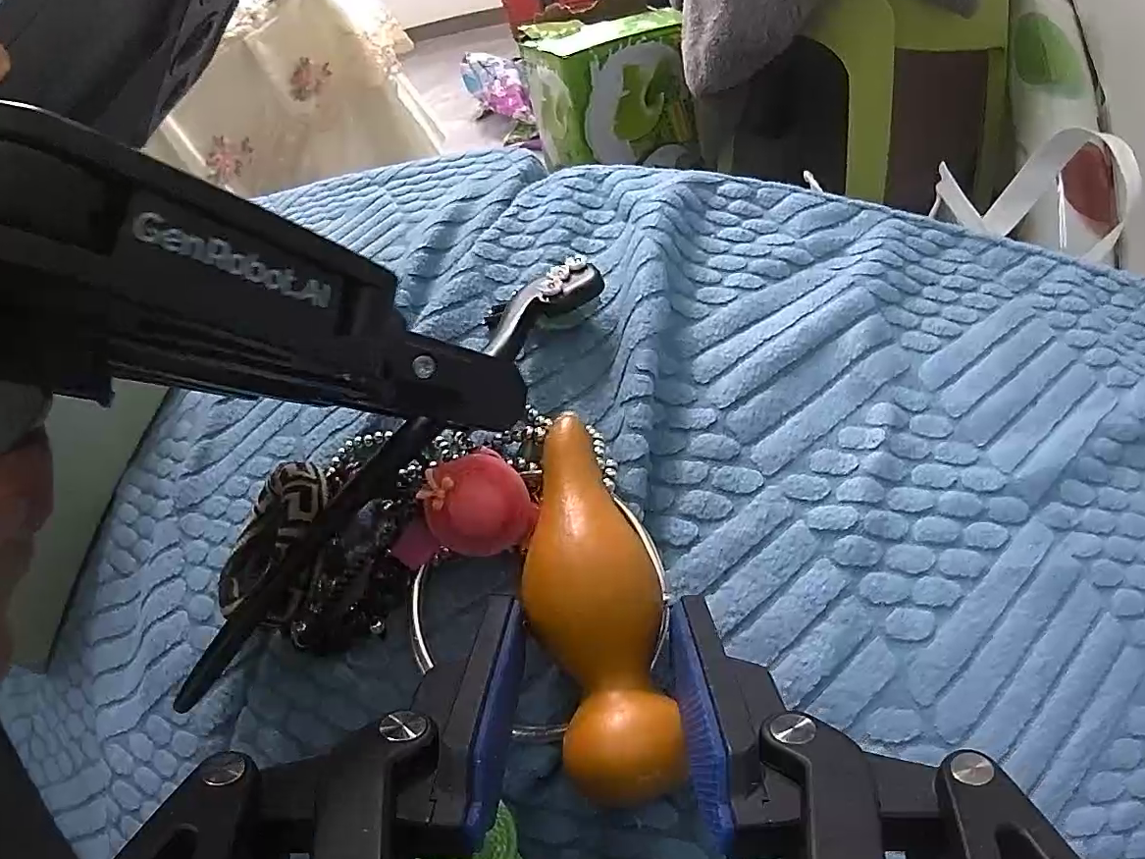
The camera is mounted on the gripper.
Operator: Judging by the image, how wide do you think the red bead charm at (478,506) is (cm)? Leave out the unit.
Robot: 2.5
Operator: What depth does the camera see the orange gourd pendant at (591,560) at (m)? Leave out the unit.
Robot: 0.113
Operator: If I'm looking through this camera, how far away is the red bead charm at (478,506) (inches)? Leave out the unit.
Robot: 5.1
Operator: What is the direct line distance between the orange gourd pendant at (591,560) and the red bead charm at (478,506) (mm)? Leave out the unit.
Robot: 31
